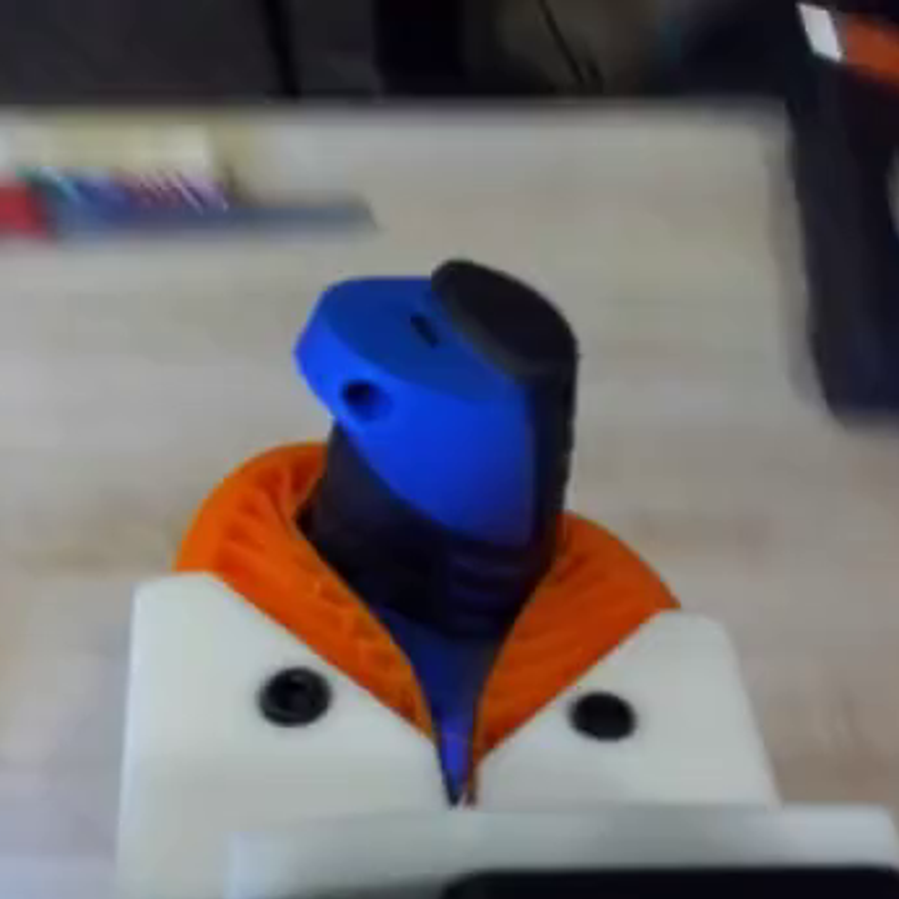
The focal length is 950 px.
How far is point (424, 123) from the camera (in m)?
0.655
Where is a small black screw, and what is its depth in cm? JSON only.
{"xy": [294, 697], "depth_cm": 14.2}
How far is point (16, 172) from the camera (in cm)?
58.8
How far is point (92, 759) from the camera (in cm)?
46.4
